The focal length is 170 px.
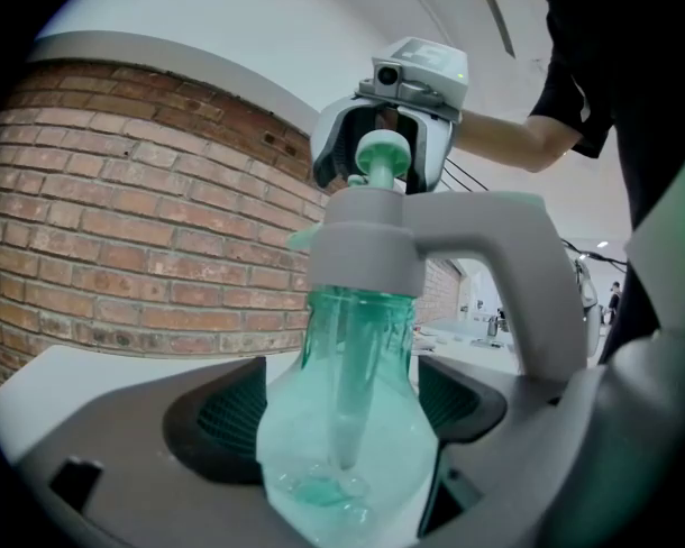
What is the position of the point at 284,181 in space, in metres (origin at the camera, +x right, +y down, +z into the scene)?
(-0.172, -0.276, 0.456)

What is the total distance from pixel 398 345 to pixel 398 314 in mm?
13

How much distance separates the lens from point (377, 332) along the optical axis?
64mm

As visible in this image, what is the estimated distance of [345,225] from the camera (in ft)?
0.23

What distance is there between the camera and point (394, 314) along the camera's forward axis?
0.07 metres

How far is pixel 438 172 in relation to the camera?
0.10 m

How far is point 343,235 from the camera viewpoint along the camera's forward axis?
0.07 meters

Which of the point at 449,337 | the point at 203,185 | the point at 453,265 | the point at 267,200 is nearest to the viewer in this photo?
the point at 203,185

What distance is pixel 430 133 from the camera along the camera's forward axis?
0.10 metres

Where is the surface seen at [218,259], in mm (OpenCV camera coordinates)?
(-291, -34, 348)

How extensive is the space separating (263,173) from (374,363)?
0.53m

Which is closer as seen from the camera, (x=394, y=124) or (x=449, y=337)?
(x=394, y=124)

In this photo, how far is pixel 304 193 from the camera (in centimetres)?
50.8

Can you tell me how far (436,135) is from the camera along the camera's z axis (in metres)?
0.10

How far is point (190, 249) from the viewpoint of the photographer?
11.93 inches

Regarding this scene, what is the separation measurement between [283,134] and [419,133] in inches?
20.81

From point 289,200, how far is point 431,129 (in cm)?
44.6

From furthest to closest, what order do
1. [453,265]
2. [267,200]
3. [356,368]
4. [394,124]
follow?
1. [453,265]
2. [267,200]
3. [394,124]
4. [356,368]

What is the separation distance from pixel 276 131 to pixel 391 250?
601 mm

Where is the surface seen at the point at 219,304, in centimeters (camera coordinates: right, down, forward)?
(-29.3, 7.3, 35.1)

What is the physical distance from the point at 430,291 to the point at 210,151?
1604 millimetres

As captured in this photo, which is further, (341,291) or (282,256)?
(282,256)

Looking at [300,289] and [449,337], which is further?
[449,337]
